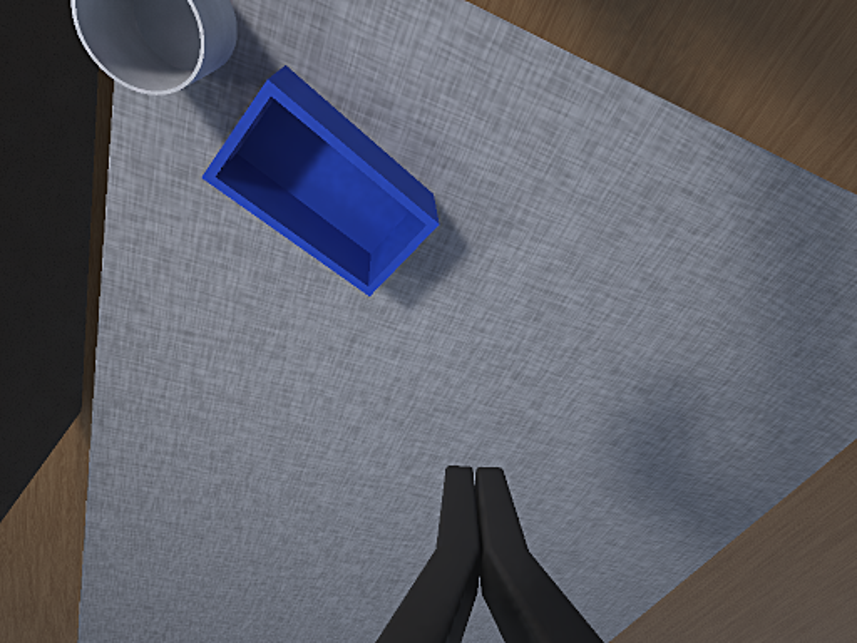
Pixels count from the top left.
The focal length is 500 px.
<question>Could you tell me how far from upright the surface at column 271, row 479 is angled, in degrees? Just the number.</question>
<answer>90</answer>
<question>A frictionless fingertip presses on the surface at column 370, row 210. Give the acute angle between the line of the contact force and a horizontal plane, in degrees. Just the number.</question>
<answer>90</answer>
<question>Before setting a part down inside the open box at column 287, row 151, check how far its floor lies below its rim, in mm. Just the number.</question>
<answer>61</answer>
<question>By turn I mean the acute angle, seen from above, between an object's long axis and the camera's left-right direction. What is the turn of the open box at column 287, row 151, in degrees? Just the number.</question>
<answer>42</answer>
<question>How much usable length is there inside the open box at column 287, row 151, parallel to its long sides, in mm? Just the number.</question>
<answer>142</answer>
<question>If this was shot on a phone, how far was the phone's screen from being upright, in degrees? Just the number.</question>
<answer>56</answer>
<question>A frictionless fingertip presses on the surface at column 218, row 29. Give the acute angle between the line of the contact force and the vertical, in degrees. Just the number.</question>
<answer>89</answer>
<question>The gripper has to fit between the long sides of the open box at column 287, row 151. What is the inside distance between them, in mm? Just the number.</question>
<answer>73</answer>
